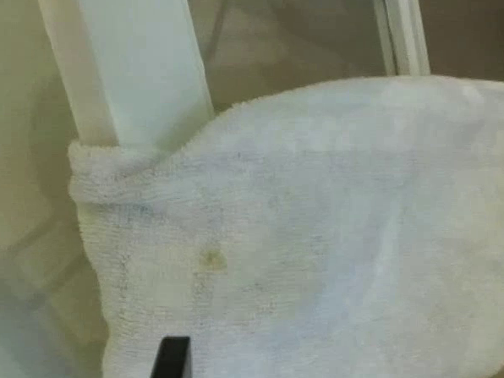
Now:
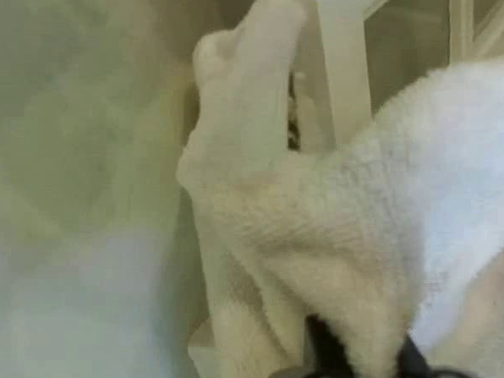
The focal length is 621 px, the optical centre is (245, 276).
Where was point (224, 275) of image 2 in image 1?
moved
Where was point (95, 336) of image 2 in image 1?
out of view
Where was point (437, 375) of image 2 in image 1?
on the gripper
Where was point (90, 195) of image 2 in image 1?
out of view
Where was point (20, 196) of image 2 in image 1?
out of view
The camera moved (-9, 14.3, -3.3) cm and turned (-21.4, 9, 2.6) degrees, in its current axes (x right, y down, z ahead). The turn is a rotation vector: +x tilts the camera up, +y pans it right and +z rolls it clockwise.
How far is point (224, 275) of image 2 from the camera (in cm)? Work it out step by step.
In image 1: it moved, so can't triangulate
Estimated depth: about 18.3 cm
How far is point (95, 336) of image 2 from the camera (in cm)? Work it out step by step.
In image 1: out of view, so can't triangulate
Estimated depth: about 35.9 cm
